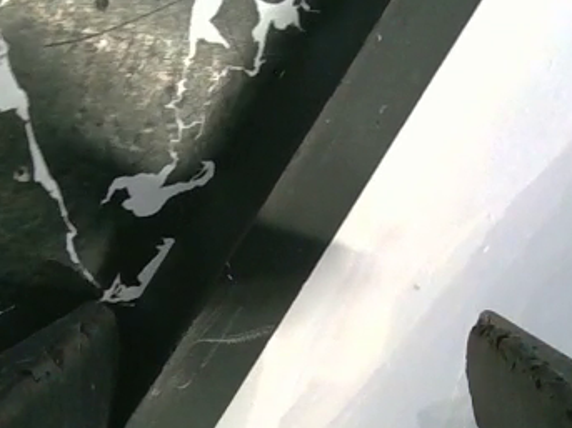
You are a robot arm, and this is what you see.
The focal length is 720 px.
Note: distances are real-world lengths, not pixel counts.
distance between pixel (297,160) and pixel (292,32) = 3 centimeters
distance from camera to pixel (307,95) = 15 centimeters
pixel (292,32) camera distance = 15 centimeters
